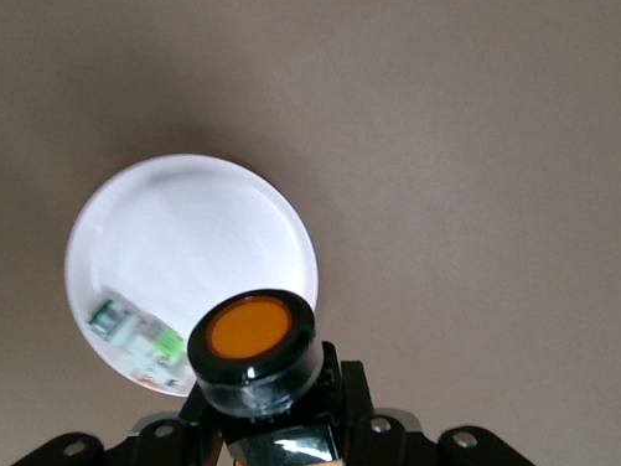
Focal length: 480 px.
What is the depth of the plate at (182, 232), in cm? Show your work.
Physical size ~ 17.8 cm
Edge pixels: (81, 333), (280, 195)
Size in the image = sqrt((280 - 81)**2 + (333 - 195)**2) = 242 px
Distance = focal length * physical size / size in the image = 480 * 17.8 / 242 = 35.3 cm
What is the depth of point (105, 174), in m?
0.36
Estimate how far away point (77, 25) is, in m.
0.34
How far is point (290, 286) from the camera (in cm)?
36.9
